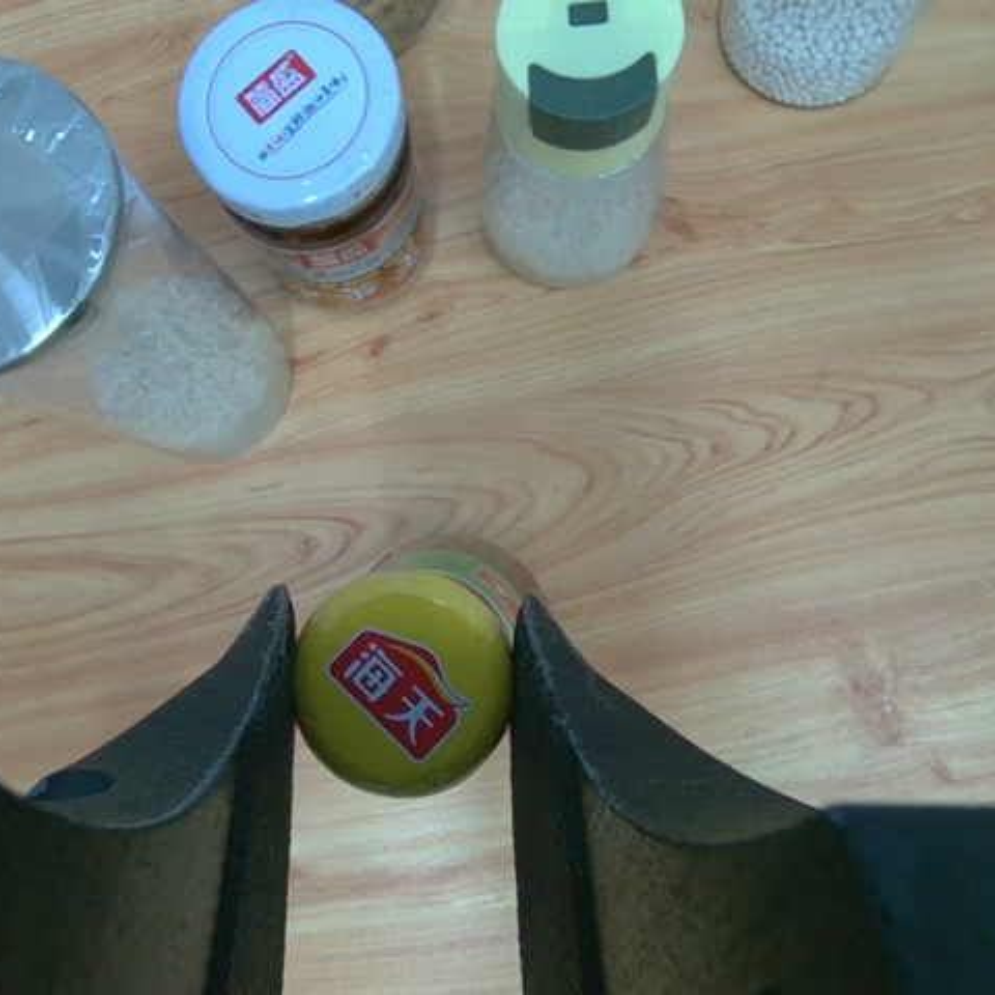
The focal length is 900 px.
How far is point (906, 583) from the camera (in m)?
0.300
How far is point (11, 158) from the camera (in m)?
0.181
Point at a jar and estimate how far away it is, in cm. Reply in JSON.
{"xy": [291, 98], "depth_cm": 23.8}
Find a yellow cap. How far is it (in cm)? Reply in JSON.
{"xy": [401, 664], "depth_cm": 12.8}
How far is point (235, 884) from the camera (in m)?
0.076
